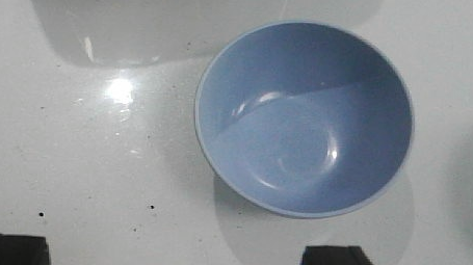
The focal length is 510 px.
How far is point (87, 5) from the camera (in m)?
0.421
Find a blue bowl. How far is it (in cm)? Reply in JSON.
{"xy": [305, 109], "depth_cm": 37.0}
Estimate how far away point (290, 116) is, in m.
0.370
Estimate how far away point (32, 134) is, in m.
0.381
